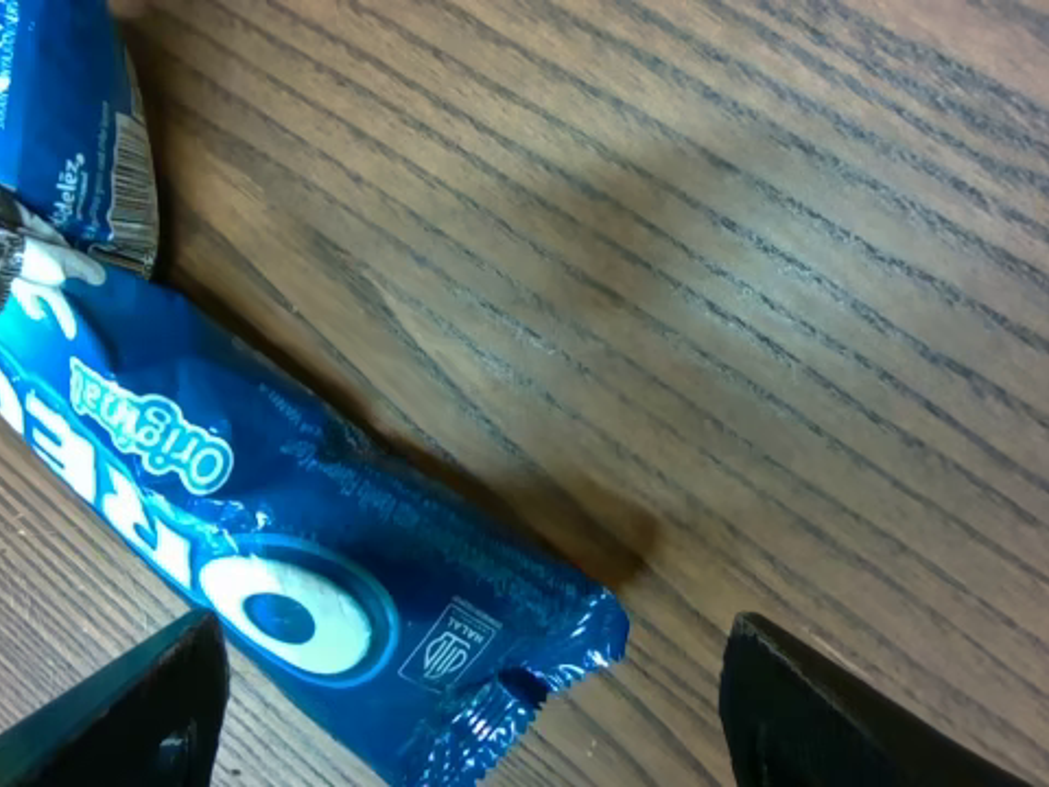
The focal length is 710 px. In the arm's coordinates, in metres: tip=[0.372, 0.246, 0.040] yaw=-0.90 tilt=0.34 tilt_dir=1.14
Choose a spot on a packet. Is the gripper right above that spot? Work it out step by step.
Packet: pixel (416, 624)
Spot straight below the gripper: (491, 586)
Offset right in the picture ≈ -0.012 m
Offset up in the picture ≈ -0.006 m
Picture right, in the arm's axes = (cos(yaw), sin(yaw)) = (cos(-0.90), sin(-0.90)) = (0.622, -0.783)
Picture up, in the arm's axes = (-sin(yaw), cos(yaw)) = (0.783, 0.622)
Move = offset right × picture right + offset up × picture up = -0.012 × (0.622, -0.783) + (-0.006) × (0.783, 0.622) = (-0.012, 0.006) m
Goal = tip + move = (0.372, 0.246) + (-0.012, 0.006) = (0.360, 0.252) m
Length of the move = √((-0.012)² + 0.006²) = 0.013 m
Lined up (within 0.02 m)? 0.013 < 0.02, so yes
